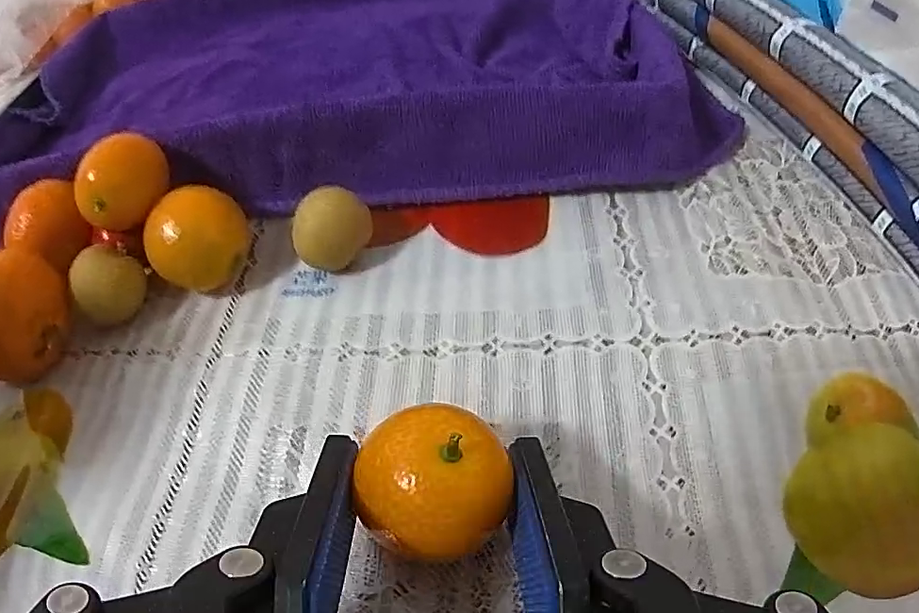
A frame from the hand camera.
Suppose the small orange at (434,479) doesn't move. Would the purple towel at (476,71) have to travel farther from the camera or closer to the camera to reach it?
closer

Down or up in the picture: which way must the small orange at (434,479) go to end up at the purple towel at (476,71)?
up

